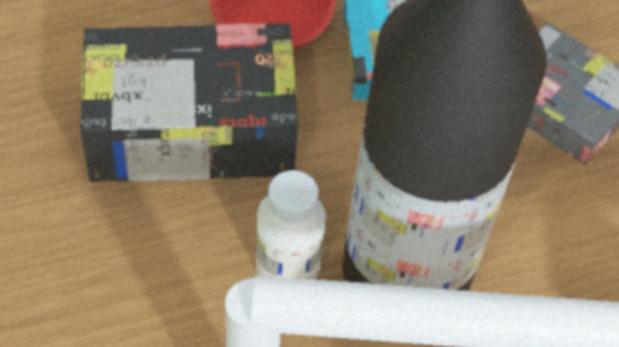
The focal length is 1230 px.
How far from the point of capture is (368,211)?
2.405 ft

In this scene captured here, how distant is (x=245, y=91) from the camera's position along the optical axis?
83.4 centimetres

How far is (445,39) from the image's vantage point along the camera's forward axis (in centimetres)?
60.5

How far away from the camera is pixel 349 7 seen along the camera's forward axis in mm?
930

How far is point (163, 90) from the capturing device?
831 millimetres

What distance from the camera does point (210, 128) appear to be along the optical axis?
81.9cm

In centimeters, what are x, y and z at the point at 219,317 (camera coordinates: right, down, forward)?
(-5.9, 9.5, 81.1)

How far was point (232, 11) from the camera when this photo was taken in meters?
0.948

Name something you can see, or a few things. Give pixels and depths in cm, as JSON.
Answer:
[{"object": "box", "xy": [581, 96], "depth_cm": 89.2}]

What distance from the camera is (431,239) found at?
2.361 ft
